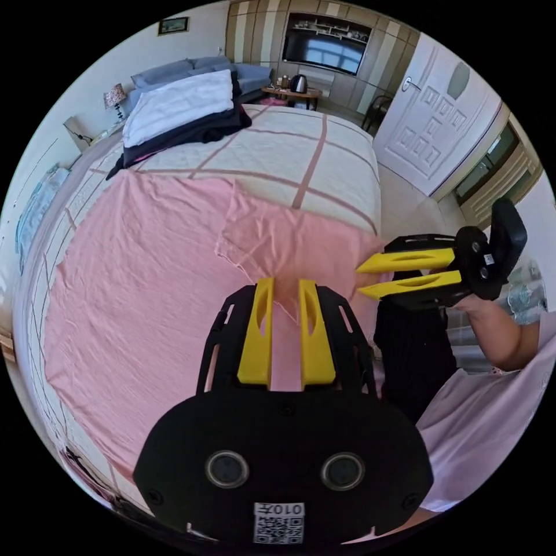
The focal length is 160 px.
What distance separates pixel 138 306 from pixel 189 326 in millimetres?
92

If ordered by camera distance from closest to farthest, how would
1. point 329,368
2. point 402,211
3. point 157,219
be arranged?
point 329,368
point 157,219
point 402,211

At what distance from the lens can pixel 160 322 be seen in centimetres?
17.5

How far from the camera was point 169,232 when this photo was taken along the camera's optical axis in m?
0.21

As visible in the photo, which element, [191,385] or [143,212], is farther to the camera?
[143,212]

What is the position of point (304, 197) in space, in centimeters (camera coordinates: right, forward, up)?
(4.0, 24.8, 14.5)

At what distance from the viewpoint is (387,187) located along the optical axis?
1.42 metres

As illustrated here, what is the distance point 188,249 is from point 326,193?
24.5 centimetres

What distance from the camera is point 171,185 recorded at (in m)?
0.24

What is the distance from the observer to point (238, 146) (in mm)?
288

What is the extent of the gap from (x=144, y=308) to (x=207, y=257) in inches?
4.59

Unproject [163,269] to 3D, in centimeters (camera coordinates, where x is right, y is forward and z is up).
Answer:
(-16.5, 19.5, 2.1)

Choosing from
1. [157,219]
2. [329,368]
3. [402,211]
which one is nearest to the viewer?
[329,368]

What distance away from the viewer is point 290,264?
20.3cm

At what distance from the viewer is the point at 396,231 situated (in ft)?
4.01

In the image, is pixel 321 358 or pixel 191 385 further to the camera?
pixel 191 385

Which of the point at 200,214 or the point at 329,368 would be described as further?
the point at 200,214

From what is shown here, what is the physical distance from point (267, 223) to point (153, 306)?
0.20 meters

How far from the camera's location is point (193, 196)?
9.30 inches

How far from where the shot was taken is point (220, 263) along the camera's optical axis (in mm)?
205

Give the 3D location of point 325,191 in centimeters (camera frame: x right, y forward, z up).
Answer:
(8.1, 25.8, 16.6)

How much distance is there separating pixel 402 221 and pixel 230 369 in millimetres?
1866

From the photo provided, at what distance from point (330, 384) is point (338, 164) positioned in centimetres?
39.6
